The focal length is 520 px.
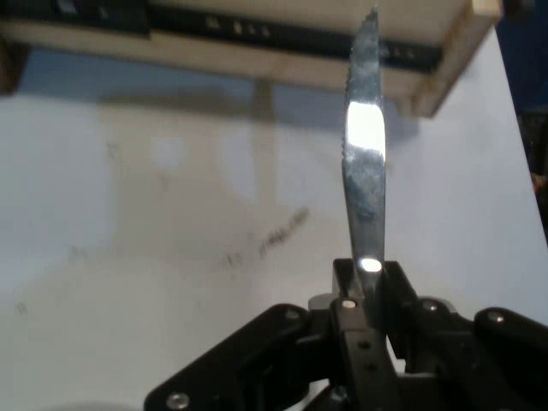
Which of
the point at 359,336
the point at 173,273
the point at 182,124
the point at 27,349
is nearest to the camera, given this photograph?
the point at 359,336

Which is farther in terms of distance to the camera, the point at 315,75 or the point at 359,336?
the point at 315,75

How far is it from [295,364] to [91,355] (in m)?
0.21

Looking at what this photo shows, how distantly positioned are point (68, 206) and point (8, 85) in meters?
0.10

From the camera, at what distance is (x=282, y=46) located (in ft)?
1.13

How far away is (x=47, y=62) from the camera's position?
39.0cm

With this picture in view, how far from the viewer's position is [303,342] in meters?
0.13

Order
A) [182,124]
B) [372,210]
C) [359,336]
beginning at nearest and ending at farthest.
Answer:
[359,336] → [372,210] → [182,124]

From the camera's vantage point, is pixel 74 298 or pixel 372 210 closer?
pixel 372 210

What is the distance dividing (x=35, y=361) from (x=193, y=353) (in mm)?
90

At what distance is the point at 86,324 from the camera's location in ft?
1.04

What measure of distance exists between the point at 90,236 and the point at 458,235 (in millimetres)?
256

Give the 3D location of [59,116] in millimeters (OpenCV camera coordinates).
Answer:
(-153, -63, 372)

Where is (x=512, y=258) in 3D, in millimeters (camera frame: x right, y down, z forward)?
(171, 38, 375)

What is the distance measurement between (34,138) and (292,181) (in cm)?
18.2

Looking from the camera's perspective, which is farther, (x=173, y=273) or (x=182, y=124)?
(x=182, y=124)

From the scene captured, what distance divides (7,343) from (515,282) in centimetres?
33.2

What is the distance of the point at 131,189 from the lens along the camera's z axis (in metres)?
0.36

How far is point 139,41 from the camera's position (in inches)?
13.72

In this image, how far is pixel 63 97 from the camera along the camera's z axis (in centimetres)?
37.9

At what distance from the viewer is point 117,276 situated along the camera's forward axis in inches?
13.09

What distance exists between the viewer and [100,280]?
32.9 centimetres

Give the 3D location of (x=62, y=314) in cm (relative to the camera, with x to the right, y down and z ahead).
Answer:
(-12.8, 6.7, 31.6)
